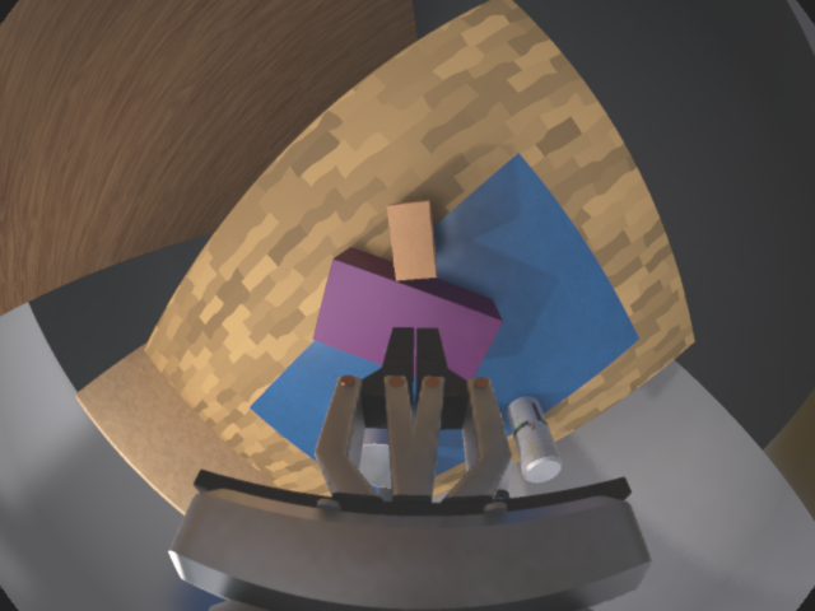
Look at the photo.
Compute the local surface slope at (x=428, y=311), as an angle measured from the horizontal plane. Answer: 0 deg
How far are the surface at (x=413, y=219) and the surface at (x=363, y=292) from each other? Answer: 96 millimetres
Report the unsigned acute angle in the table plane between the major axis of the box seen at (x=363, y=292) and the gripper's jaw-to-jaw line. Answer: 19 deg
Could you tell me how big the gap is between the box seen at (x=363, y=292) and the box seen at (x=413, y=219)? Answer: 7 millimetres
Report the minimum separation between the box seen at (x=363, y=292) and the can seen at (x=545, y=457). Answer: 109 millimetres
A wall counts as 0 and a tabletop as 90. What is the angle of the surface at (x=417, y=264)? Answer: 90 deg
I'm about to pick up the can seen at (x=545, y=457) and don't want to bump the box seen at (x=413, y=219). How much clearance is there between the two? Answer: 247 millimetres
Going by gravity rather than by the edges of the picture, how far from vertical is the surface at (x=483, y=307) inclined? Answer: 1 deg
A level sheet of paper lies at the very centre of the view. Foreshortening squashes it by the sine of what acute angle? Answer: 69 deg
